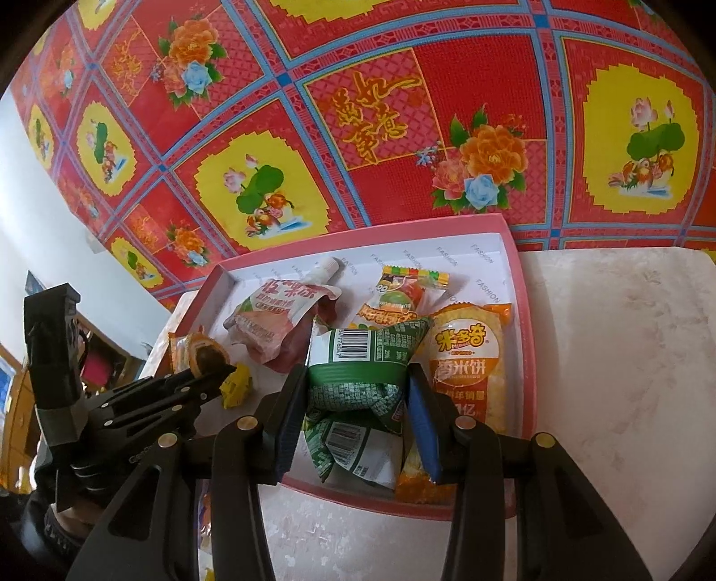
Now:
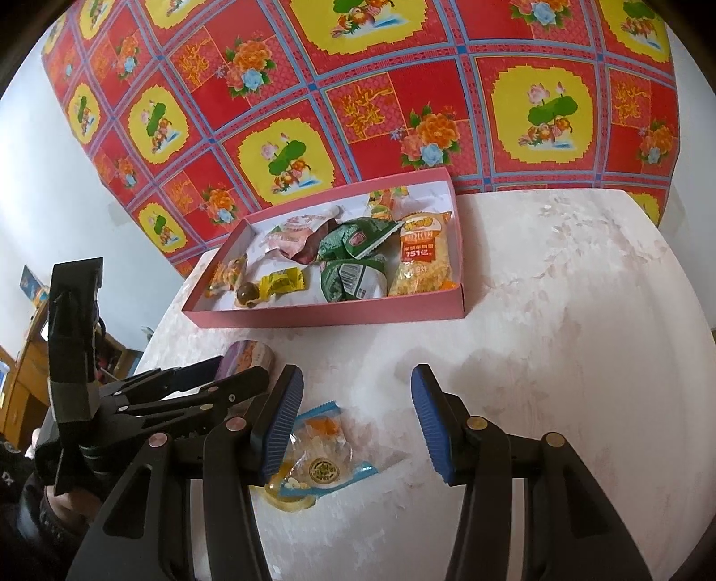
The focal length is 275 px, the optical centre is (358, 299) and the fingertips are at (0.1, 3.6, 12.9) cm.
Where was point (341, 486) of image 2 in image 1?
out of view
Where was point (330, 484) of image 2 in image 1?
out of view
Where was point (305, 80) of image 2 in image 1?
[272, 69]
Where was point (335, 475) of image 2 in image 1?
out of view
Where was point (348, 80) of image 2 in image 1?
[343, 64]
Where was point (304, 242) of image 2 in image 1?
[279, 343]
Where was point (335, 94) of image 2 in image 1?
[322, 89]
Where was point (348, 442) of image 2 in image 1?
out of view
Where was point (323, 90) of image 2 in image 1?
[301, 83]
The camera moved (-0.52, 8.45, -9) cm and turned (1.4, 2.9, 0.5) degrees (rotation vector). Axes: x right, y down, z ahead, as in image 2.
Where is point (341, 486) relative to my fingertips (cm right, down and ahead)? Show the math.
In image 1: out of view, so can't triangulate
Depth by eye ≈ 11.4 cm
Right of the camera ≈ -0.9 cm
Down from the camera ≈ 9.3 cm
From the fingertips = (right, down, depth) − fingertips = (-0.9, 9.3, 11.4) − (0.1, 3.6, 12.9) = (-1.0, 5.7, -1.5) cm
Between the fingers? no
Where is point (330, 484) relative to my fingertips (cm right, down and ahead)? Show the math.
In image 1: out of view, so can't triangulate
Depth by eye ≈ 11.6 cm
Right of the camera ≈ -1.5 cm
Down from the camera ≈ 9.3 cm
From the fingertips = (right, down, depth) − fingertips = (-1.5, 9.3, 11.6) − (0.1, 3.6, 12.9) = (-1.6, 5.7, -1.3) cm
Between the fingers? no
